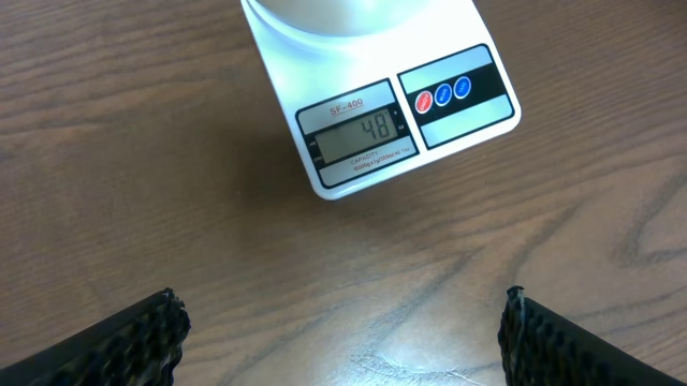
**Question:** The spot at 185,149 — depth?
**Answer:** Looks like 23.5 cm.

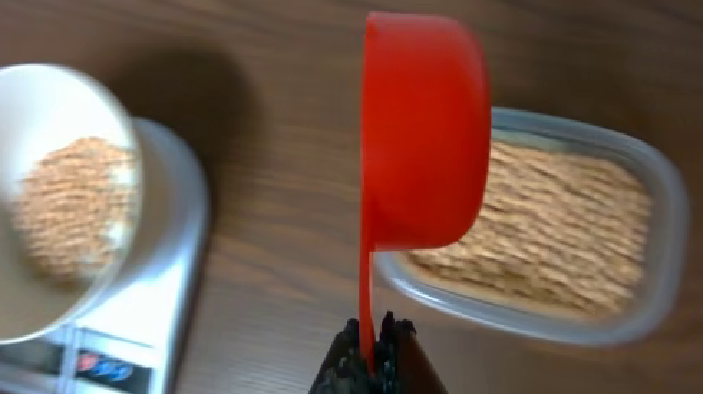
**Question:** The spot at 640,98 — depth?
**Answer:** Looks like 32.0 cm.

